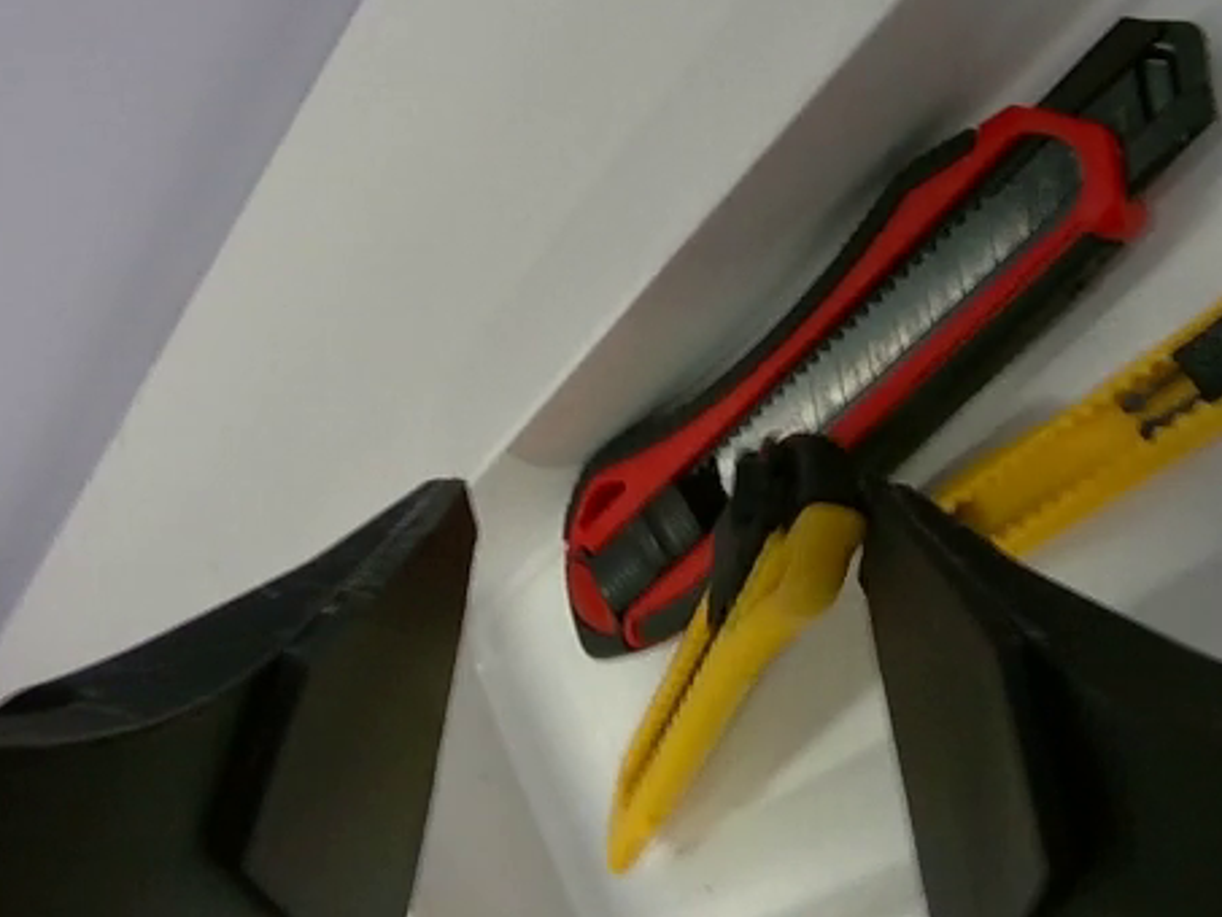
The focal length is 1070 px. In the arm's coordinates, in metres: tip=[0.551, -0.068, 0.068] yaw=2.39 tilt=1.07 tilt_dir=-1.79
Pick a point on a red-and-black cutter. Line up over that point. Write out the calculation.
Red-and-black cutter: pixel (915, 349)
Going straight down, the gripper lands at: (752, 492)
Offset right in the image ≈ 0.017 m
Offset up in the image ≈ 0.021 m
Image right, in the arm's axes = (cos(yaw), sin(yaw)) = (cos(2.39), sin(2.39)) = (-0.731, 0.683)
Image up, in the arm's axes = (-sin(yaw), cos(yaw)) = (-0.683, -0.731)
Move = offset right × image right + offset up × image up = 0.017 × (-0.731, 0.683) + 0.021 × (-0.683, -0.731) = (-0.027, -0.004) m
Target = tip + move = (0.551, -0.068) + (-0.027, -0.004) = (0.524, -0.072) m
Distance to move = √((-0.027)² + (-0.004)²) = 0.027 m
Lined up before the move (within 0.02 m)? 0.027 ≥ 0.02, so no
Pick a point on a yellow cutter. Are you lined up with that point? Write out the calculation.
Yellow cutter: pixel (753, 645)
Going straight down, the gripper lands at: (752, 492)
Offset right in the image ≈ 0.001 m
Offset up in the image ≈ -0.023 m
Image right, in the arm's axes = (cos(yaw), sin(yaw)) = (cos(2.39), sin(2.39)) = (-0.731, 0.683)
Image up, in the arm's axes = (-sin(yaw), cos(yaw)) = (-0.683, -0.731)
Move = offset right × image right + offset up × image up = 0.001 × (-0.731, 0.683) + (-0.023) × (-0.683, -0.731) = (0.015, 0.017) m
Target = tip + move = (0.551, -0.068) + (0.015, 0.017) = (0.566, -0.051) m
Distance to move = √(0.015² + 0.017²) = 0.023 m
Lined up (within 0.02 m)? 0.023 ≥ 0.02, so no
